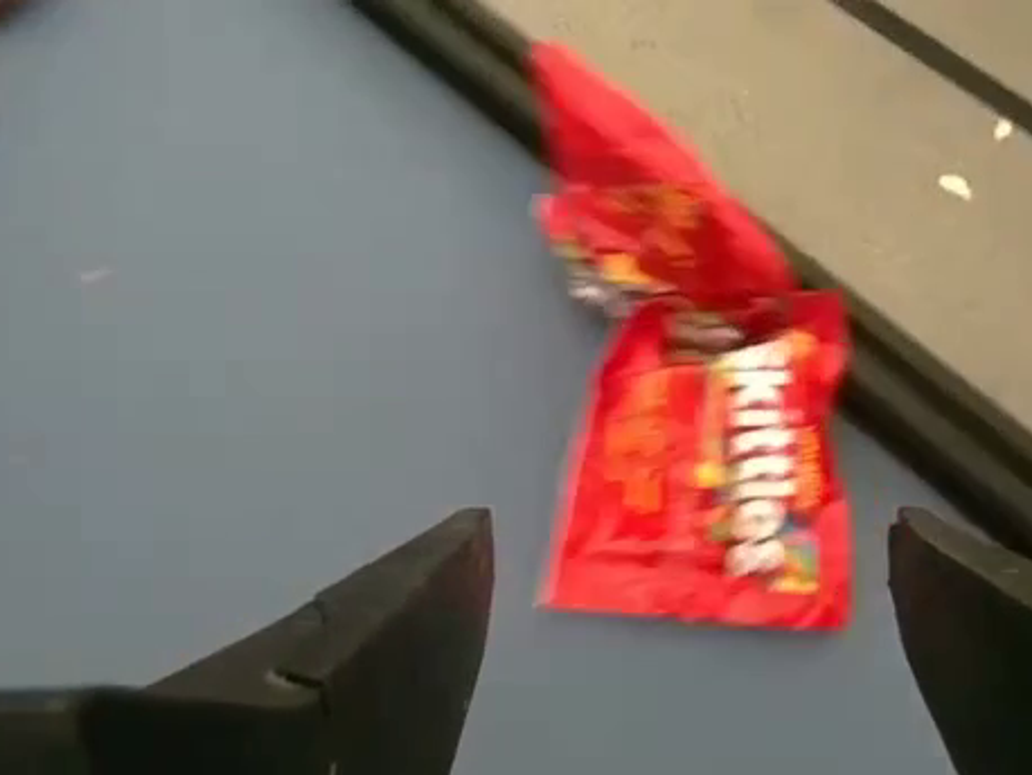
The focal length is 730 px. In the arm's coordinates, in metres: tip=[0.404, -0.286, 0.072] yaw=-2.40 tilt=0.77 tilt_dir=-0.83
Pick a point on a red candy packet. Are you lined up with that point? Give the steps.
Red candy packet: pixel (704, 469)
Going straight down, the gripper lands at: (671, 597)
Offset right in the image ≈ 0.007 m
Offset up in the image ≈ 0.027 m
Image right, in the arm's axes = (cos(yaw), sin(yaw)) = (cos(-2.40), sin(-2.40)) = (-0.737, -0.675)
Image up, in the arm's axes = (-sin(yaw), cos(yaw)) = (0.675, -0.737)
Move = offset right × image right + offset up × image up = 0.007 × (-0.737, -0.675) + 0.027 × (0.675, -0.737) = (0.013, -0.025) m
Target = tip + move = (0.404, -0.286) + (0.013, -0.025) = (0.417, -0.311) m
Length of the move = √(0.013² + (-0.025)²) = 0.028 m
Lined up (within 0.02 m)? 0.028 ≥ 0.02, so no
